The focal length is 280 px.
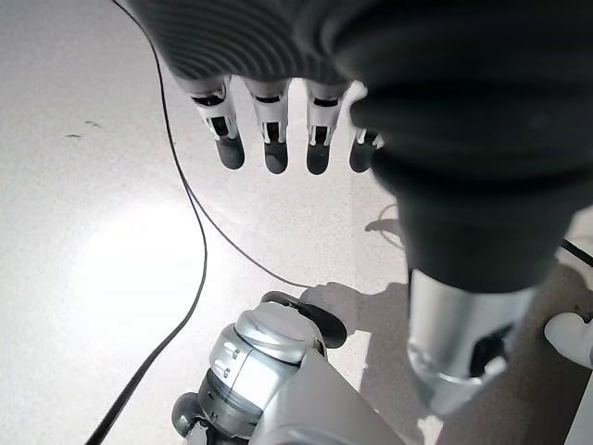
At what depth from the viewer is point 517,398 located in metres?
0.64

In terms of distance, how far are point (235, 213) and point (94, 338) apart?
1.264ft

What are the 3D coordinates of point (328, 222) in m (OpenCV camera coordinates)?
(0.087, -0.053, 0.668)

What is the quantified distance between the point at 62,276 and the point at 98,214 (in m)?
0.15

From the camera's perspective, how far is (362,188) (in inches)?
27.08

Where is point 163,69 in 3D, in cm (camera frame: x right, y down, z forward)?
(-30.2, -41.0, 67.8)

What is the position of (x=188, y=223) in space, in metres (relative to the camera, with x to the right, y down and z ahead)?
(-0.230, -0.046, 0.635)

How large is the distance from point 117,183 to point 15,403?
18.84 inches

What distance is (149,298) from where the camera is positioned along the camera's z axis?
604mm

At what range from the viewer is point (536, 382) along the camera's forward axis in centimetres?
64.5

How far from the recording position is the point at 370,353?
0.64 metres

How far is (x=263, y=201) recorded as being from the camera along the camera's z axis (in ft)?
2.17

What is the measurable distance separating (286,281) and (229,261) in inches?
5.35

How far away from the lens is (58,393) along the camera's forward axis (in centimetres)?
56.2

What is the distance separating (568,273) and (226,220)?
83.2 cm

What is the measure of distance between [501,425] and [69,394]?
90.7 cm

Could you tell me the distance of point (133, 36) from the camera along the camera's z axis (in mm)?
685

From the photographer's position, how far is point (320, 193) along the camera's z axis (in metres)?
0.68
